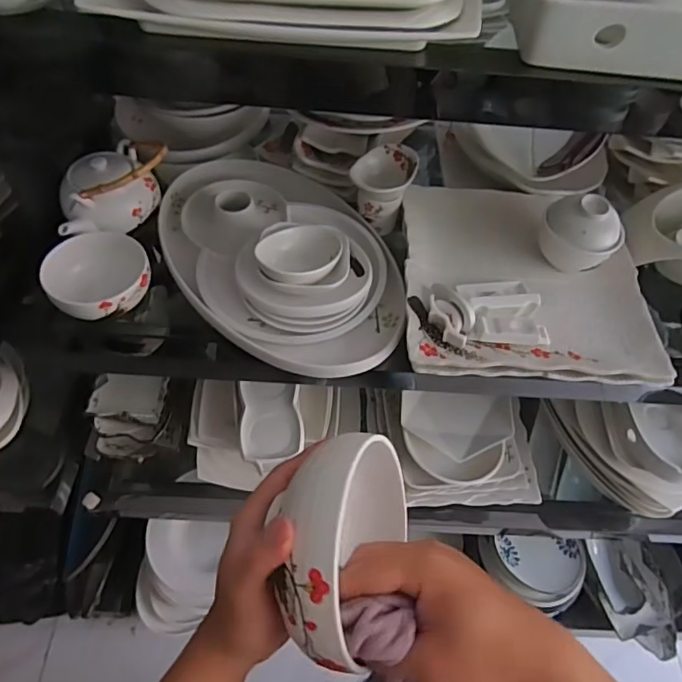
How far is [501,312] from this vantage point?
686 millimetres

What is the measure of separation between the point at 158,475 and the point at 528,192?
100.3 centimetres

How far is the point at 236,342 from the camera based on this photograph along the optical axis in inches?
26.32

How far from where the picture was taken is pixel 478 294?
701mm

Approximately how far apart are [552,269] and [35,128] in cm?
85.9

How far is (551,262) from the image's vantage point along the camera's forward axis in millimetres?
744

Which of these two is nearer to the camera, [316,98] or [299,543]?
[299,543]

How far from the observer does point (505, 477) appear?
937mm

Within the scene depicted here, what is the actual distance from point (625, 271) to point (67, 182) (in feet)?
2.60

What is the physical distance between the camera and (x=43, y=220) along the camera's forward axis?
32.30 inches

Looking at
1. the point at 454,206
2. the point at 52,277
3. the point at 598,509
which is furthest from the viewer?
the point at 598,509

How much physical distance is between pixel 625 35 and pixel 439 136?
0.52 meters

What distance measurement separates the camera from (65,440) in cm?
105.9

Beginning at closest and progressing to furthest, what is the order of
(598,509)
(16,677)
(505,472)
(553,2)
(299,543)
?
(299,543) < (553,2) < (505,472) < (598,509) < (16,677)

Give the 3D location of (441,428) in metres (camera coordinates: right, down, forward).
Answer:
(0.180, 0.157, 0.925)

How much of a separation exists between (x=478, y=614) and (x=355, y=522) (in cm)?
13.1

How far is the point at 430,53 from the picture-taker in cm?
50.5

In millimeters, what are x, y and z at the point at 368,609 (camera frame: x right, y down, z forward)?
(16, 159, 308)

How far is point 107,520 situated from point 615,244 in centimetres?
127.4

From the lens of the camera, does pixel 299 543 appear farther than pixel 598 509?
No

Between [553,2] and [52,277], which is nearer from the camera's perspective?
[553,2]

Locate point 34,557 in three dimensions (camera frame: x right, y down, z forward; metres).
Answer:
(-0.698, 0.493, 1.190)

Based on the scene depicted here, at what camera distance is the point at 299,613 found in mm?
300
